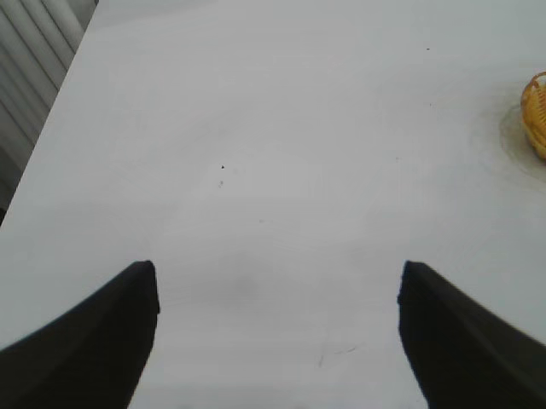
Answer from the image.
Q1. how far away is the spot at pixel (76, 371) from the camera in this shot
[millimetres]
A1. Maybe 78 millimetres.

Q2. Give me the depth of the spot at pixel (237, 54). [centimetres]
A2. 53.9 centimetres.

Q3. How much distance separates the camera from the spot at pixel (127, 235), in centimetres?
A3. It's roughly 39.7 centimetres from the lens.

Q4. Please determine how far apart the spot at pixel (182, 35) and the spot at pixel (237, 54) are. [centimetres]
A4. 8.4 centimetres or so.

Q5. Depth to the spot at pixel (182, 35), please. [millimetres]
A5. 567 millimetres or so.

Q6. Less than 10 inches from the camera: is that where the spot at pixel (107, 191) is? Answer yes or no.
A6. no

